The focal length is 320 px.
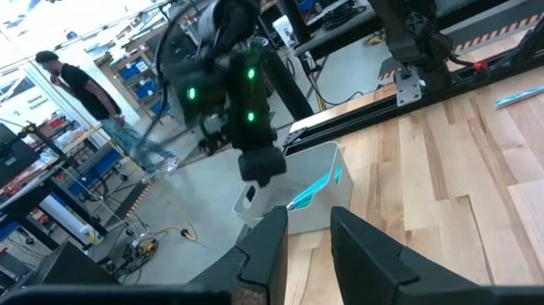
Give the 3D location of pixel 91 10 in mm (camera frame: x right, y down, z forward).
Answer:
(-2598, -2053, 4694)

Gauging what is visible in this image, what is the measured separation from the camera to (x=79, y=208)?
10.457ft

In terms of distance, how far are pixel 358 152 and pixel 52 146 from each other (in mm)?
3095

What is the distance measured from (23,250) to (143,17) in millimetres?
3634

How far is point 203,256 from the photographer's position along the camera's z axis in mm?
2283

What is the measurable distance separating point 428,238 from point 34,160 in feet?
11.061

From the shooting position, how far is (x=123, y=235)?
3.277 m

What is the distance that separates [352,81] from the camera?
3.347 m

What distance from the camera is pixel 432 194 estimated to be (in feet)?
1.477

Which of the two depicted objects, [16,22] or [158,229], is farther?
[16,22]

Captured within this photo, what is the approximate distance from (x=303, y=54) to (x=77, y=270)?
219.3cm

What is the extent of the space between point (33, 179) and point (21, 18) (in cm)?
273.2

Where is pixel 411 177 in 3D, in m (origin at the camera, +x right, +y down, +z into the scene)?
(0.225, 0.041, 0.501)

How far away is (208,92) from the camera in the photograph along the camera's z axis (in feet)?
1.270

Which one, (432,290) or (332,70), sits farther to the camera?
(332,70)

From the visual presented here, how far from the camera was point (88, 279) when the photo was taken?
2263 millimetres

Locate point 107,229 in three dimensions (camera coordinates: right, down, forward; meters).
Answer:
(-1.786, 0.845, 3.458)

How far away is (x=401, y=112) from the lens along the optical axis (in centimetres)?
66.8

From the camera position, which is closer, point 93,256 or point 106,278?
point 106,278

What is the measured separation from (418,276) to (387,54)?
12.411ft

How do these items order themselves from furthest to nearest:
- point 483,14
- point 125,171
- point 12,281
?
point 125,171
point 12,281
point 483,14

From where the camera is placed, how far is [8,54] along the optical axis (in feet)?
14.247

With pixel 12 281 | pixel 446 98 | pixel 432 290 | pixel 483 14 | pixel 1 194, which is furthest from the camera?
pixel 1 194
